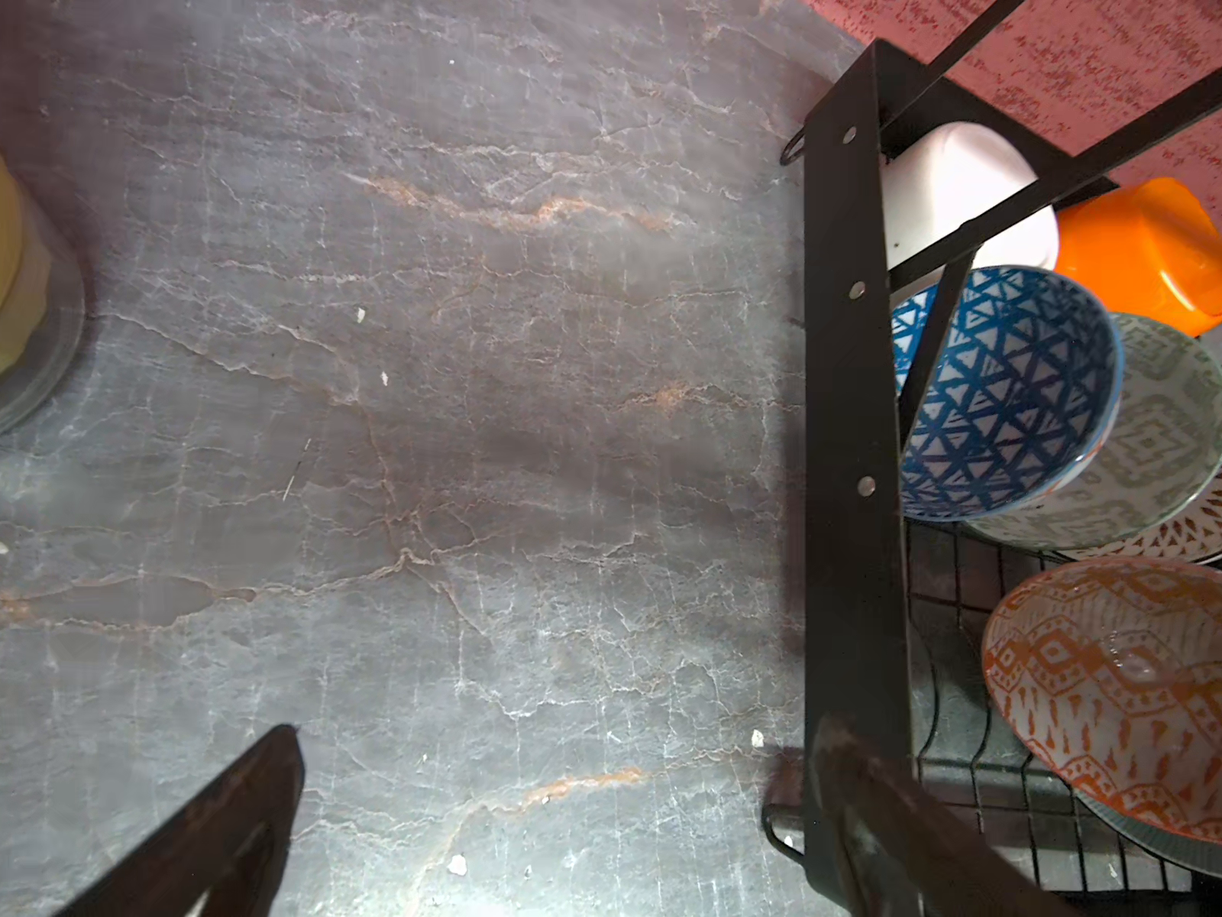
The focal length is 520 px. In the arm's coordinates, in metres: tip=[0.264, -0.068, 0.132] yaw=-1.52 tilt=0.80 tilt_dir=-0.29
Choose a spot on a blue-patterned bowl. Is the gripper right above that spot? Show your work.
Blue-patterned bowl: pixel (1019, 406)
Spot straight below the gripper: (451, 680)
Offset right in the picture ≈ 0.265 m
Offset up in the picture ≈ 0.115 m
Picture right, in the arm's axes = (cos(yaw), sin(yaw)) = (cos(-1.52), sin(-1.52)) = (0.051, -0.999)
Picture up, in the arm's axes = (-sin(yaw), cos(yaw)) = (0.999, 0.051)
Move = offset right × picture right + offset up × picture up = 0.265 × (0.051, -0.999) + 0.115 × (0.999, 0.051) = (0.128, -0.259) m
New position = tip + move = (0.264, -0.068) + (0.128, -0.259) = (0.392, -0.327) m
Length of the move = √(0.128² + (-0.259)²) = 0.289 m
Lined up (within 0.02 m)? 0.289 ≥ 0.02, so no
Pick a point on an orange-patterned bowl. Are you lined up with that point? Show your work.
Orange-patterned bowl: pixel (1136, 654)
Spot straight below the gripper: (451, 680)
Offset right in the picture ≈ 0.261 m
Offset up in the picture ≈ 0.006 m
Picture right, in the arm's axes = (cos(yaw), sin(yaw)) = (cos(-1.52), sin(-1.52)) = (0.051, -0.999)
Picture up, in the arm's axes = (-sin(yaw), cos(yaw)) = (0.999, 0.051)
Move = offset right × picture right + offset up × picture up = 0.261 × (0.051, -0.999) + 0.006 × (0.999, 0.051) = (0.019, -0.260) m
New position = tip + move = (0.264, -0.068) + (0.019, -0.260) = (0.283, -0.328) m
Length of the move = √(0.019² + (-0.260)²) = 0.261 m
Lined up (within 0.02 m)? 0.261 ≥ 0.02, so no
